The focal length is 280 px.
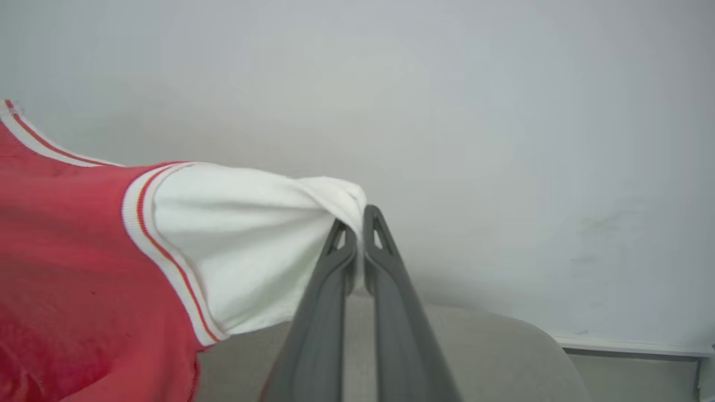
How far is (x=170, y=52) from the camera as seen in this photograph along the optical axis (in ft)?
1.141

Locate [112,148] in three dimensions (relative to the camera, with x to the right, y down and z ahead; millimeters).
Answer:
(-408, -84, 445)

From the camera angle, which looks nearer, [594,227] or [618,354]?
[594,227]

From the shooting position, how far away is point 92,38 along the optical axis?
0.342 meters

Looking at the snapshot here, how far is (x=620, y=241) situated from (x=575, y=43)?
0.392 metres

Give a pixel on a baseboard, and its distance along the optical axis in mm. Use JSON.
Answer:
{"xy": [630, 346], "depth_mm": 600}

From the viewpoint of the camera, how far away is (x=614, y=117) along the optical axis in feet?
1.160

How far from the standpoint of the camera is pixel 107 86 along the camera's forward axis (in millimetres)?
381

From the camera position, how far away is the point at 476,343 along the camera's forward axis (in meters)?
0.379

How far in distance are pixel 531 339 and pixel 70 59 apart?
0.778 meters

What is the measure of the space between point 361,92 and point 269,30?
0.133 m

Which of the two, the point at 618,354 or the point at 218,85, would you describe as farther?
the point at 618,354

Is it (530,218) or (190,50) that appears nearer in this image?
(190,50)

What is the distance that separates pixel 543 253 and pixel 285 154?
20.09 inches

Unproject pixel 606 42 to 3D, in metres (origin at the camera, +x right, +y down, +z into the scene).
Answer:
(0.295, -0.184, 0.303)

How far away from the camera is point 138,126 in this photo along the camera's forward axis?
1.367 feet

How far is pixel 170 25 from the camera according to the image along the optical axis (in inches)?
12.93

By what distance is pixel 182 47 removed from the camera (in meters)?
0.343
